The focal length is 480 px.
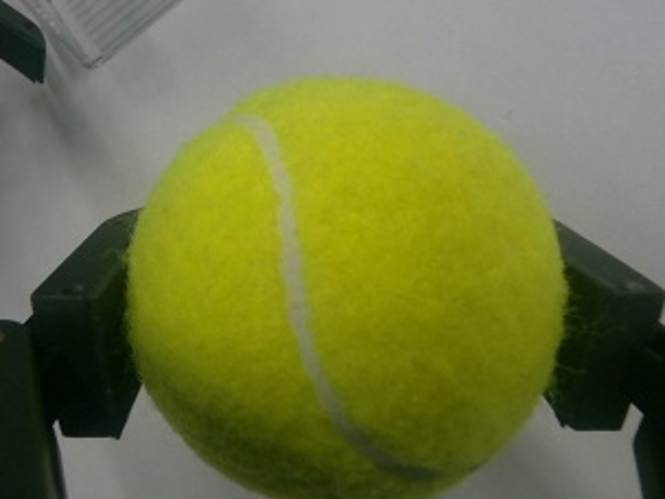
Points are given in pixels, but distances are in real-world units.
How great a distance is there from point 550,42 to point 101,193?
0.20 m

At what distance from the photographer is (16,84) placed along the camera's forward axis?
26.9 centimetres

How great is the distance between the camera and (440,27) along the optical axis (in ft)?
0.66

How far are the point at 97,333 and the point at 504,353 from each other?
0.06 metres

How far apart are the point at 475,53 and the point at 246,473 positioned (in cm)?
18.1

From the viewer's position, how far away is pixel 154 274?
6.3 centimetres

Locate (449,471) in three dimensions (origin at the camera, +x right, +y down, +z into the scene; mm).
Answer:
(15, 29, 63)

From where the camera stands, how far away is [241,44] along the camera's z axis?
229 millimetres

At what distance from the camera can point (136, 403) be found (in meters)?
0.17

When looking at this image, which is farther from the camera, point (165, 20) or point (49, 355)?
point (165, 20)

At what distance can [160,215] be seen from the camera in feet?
0.21

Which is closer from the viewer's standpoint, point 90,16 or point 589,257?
point 589,257

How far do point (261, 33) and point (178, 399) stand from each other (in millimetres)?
208

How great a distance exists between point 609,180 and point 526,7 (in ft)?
0.27

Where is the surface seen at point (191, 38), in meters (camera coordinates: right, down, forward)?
(-0.074, -0.110, 0.241)

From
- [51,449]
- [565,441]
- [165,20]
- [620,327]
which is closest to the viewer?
[51,449]

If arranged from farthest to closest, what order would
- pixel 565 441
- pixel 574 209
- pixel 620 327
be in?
pixel 574 209 > pixel 565 441 > pixel 620 327

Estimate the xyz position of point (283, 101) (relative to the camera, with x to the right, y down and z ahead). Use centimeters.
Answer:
(-0.7, -2.1, 6.8)

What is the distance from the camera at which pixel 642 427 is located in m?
0.08

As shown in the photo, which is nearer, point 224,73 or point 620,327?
point 620,327

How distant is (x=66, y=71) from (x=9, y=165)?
0.208 ft

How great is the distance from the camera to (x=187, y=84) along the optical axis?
22.9 centimetres

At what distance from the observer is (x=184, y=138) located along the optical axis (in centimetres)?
21.5
